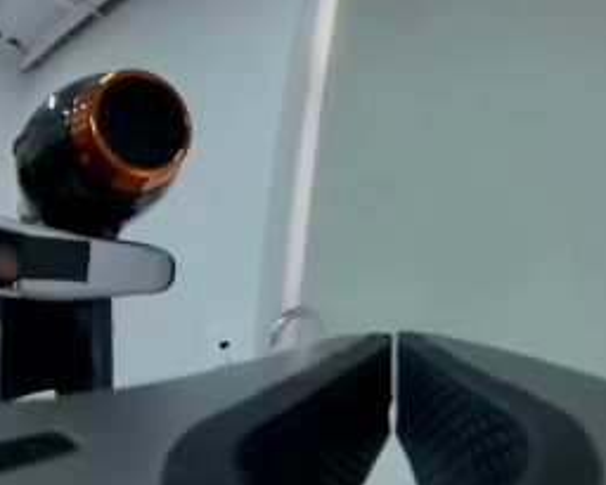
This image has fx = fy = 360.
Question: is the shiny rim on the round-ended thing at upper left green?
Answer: no, it's copper-orange

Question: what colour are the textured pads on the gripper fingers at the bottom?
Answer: The textured pads are black.

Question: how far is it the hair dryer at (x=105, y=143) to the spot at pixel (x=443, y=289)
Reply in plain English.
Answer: The distance is about 0.847 m.

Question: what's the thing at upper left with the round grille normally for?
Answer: drying hair

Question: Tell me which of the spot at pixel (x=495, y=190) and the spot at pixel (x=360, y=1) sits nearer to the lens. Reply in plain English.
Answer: I'd say the spot at pixel (x=495, y=190).

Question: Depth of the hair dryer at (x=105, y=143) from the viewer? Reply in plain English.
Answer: 0.163 m or so.

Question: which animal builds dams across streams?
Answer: Beavers build dams across streams.

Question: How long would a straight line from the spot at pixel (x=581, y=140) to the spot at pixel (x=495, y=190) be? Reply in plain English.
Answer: It's about 0.252 m.

